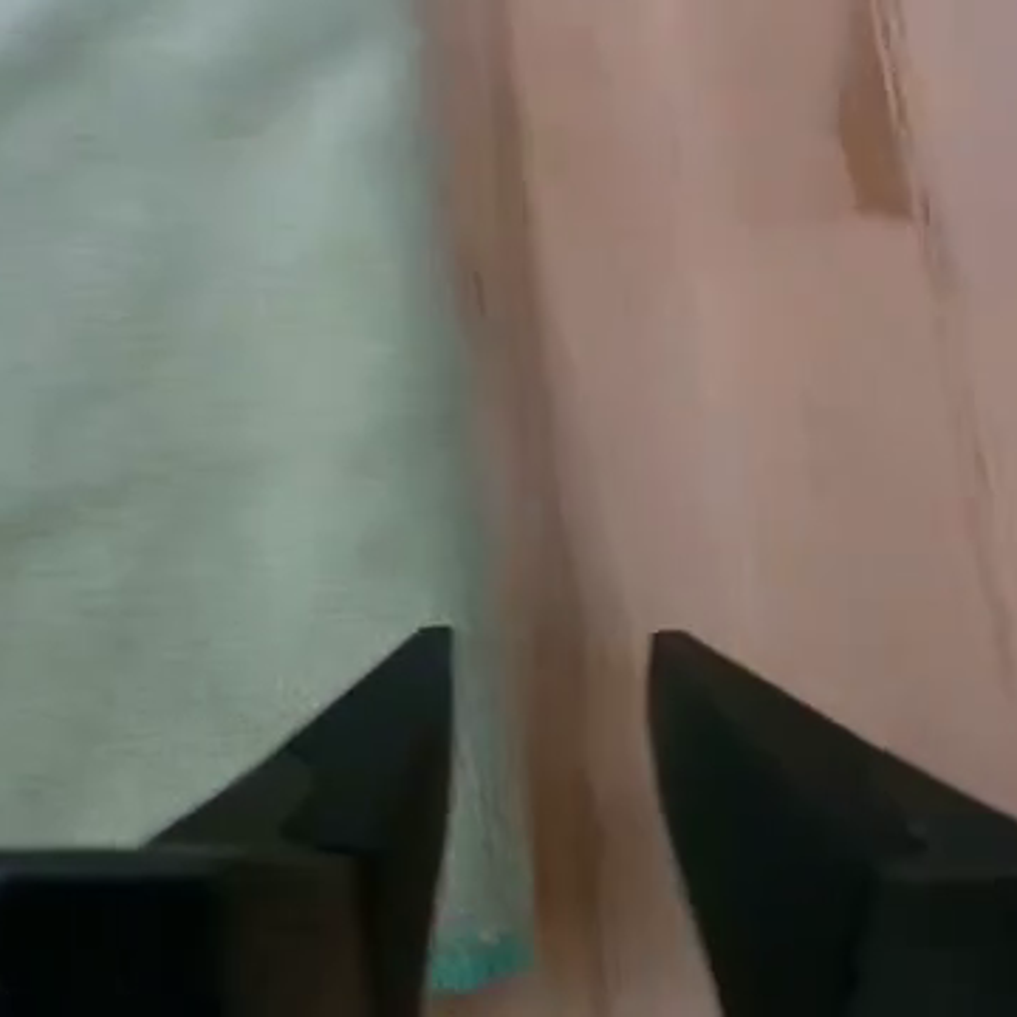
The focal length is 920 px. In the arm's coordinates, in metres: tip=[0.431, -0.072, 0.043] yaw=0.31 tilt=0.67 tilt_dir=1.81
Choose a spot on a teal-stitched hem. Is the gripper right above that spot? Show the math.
Teal-stitched hem: pixel (473, 961)
Spot straight below the gripper: (533, 714)
Offset right in the image ≈ -0.010 m
Offset up in the image ≈ -0.038 m
Image right, in the arm's axes = (cos(yaw), sin(yaw)) = (cos(0.31), sin(0.31)) = (0.952, 0.305)
Image up, in the arm's axes = (-sin(yaw), cos(yaw)) = (-0.305, 0.952)
Move = offset right × image right + offset up × image up = -0.010 × (0.952, 0.305) + (-0.038) × (-0.305, 0.952) = (0.002, -0.039) m
Goal = tip + move = (0.431, -0.072) + (0.002, -0.039) = (0.433, -0.111) m
Length of the move = √(0.002² + (-0.039)²) = 0.039 m
Lined up (within 0.02 m)? 0.039 ≥ 0.02, so no
